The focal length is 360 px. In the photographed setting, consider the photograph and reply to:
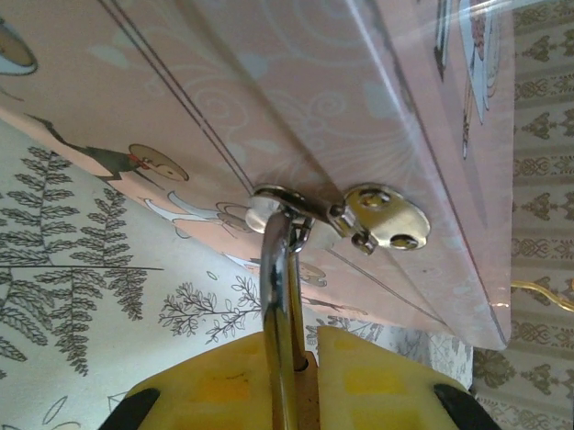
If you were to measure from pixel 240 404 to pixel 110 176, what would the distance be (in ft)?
0.222

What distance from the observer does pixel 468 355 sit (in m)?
0.552

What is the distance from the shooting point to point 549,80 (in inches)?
23.95

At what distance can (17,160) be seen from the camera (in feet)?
0.273

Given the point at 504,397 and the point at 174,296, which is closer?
the point at 174,296

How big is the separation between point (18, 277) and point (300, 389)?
7.0 cm

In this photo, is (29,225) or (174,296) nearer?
(29,225)

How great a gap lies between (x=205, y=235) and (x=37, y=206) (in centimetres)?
4.8

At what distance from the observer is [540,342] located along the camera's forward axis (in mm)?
570

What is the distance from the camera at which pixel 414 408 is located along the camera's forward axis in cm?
5.8

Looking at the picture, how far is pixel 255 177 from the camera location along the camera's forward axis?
76 millimetres

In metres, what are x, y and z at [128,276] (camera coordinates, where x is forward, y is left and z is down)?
(0.105, 0.047, 0.018)

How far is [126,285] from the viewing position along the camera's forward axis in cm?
10.5

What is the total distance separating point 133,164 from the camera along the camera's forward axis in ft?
0.283

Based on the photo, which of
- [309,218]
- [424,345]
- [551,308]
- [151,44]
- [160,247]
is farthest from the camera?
[551,308]

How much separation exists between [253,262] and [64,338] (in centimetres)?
6.4

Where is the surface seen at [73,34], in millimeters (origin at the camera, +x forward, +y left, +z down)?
(55, 33, -28)
